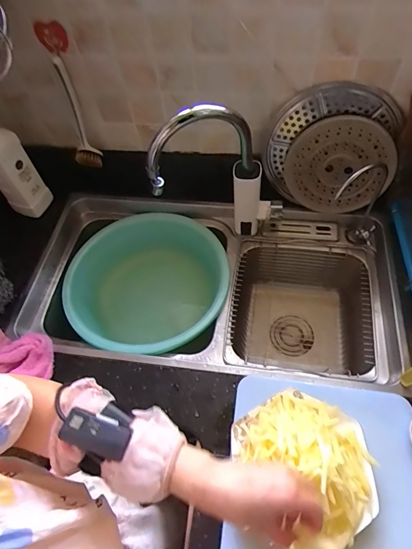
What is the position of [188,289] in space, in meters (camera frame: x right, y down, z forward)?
(-0.052, 0.043, 1.053)

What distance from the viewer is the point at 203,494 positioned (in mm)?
393

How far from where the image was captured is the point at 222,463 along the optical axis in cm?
42.4

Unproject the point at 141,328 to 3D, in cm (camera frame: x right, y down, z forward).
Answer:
(-18.6, 15.7, 105.5)

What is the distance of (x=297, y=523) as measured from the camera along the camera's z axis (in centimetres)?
42.9

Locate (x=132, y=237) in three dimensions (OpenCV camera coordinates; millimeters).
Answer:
(-191, -98, 944)

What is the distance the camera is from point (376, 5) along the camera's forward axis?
1.817 feet

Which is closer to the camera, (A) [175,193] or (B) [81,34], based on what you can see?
(B) [81,34]

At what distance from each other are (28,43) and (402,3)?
62.3 cm

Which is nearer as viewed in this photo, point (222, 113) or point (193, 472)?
point (193, 472)

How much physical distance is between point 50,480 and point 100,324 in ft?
1.973

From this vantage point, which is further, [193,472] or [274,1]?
[274,1]

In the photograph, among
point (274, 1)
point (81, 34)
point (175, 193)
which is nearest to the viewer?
point (274, 1)

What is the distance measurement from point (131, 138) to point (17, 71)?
0.844 ft

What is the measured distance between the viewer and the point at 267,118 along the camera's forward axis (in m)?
0.748

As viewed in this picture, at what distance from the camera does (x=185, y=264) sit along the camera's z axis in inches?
40.27

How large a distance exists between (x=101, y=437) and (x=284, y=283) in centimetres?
67.9

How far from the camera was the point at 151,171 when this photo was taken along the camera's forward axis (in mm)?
647

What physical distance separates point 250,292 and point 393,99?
52.9 cm

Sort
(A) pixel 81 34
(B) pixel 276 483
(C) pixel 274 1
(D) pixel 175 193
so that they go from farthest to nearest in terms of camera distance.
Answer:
1. (D) pixel 175 193
2. (A) pixel 81 34
3. (C) pixel 274 1
4. (B) pixel 276 483

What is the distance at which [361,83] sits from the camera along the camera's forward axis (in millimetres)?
662

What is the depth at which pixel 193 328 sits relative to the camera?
0.765 metres

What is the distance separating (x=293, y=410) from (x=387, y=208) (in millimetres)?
523
